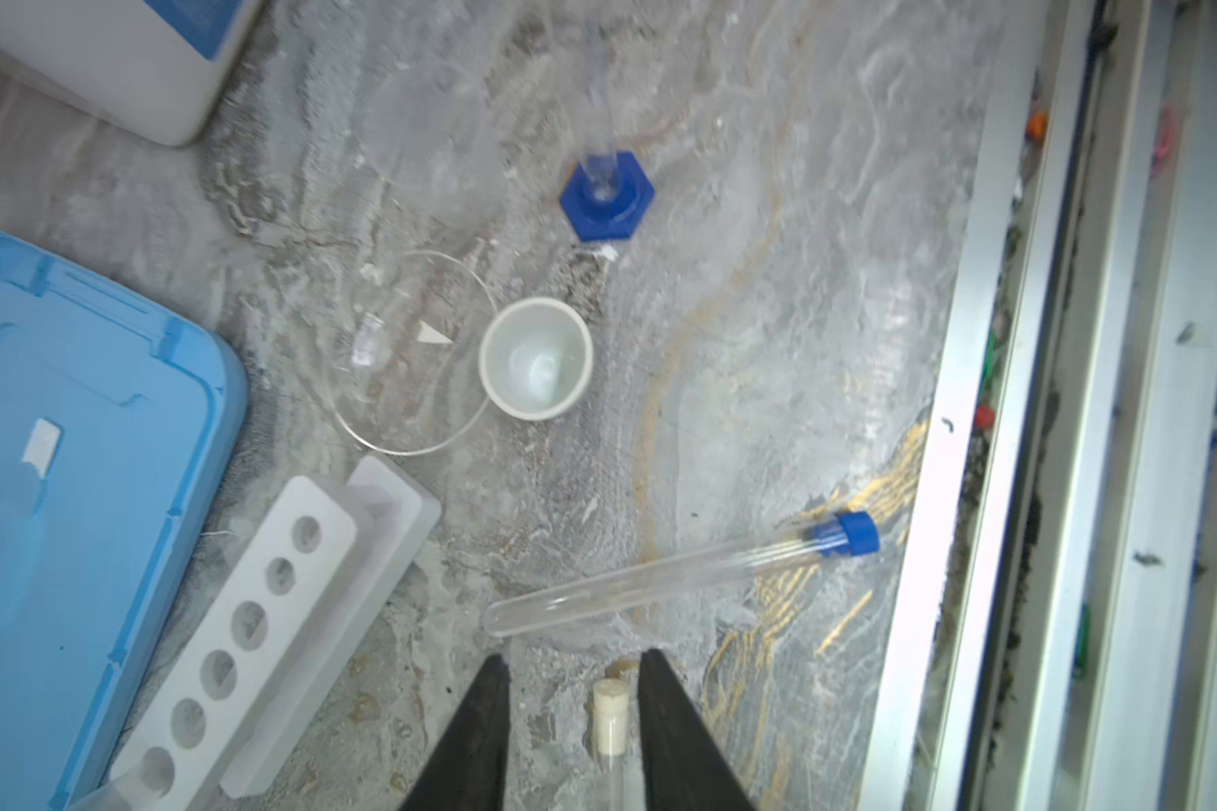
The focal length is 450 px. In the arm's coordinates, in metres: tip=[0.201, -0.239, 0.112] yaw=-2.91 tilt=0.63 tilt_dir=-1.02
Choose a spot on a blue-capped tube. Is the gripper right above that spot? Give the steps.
Blue-capped tube: at (673, 578)
Spot straight below the gripper: (622, 576)
Gap right in the picture ≈ 0.022 m
Gap up in the picture ≈ 0.000 m
Picture right, in the arm's axes = (cos(yaw), sin(yaw)) = (cos(-2.91), sin(-2.91)) = (-0.973, -0.230)
Picture up, in the arm's axes = (-sin(yaw), cos(yaw)) = (0.230, -0.973)
Move = gap right * picture right + gap up * picture up = 0.022 * (-0.973, -0.230) + 0.000 * (0.230, -0.973) = (-0.021, -0.005) m
Target = tip + move = (0.201, -0.239) + (-0.021, -0.005) = (0.180, -0.244) m
Length of the move = sqrt((-0.021)^2 + (-0.005)^2) = 0.022 m
Lined up (within 0.02 m)? 0.022 >= 0.02, so no
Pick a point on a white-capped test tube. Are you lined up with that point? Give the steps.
White-capped test tube: at (608, 716)
Spot straight below the gripper: (622, 576)
Gap right in the picture ≈ -0.005 m
Gap up in the picture ≈ -0.048 m
Picture right, in the arm's axes = (cos(yaw), sin(yaw)) = (cos(-2.91), sin(-2.91)) = (-0.973, -0.230)
Picture up, in the arm's axes = (-sin(yaw), cos(yaw)) = (0.230, -0.973)
Move = gap right * picture right + gap up * picture up = -0.005 * (-0.973, -0.230) + (-0.048) * (0.230, -0.973) = (-0.006, 0.048) m
Target = tip + move = (0.201, -0.239) + (-0.006, 0.048) = (0.195, -0.191) m
Length of the move = sqrt((-0.006)^2 + 0.048^2) = 0.048 m
Lined up (within 0.02 m)? 0.048 >= 0.02, so no
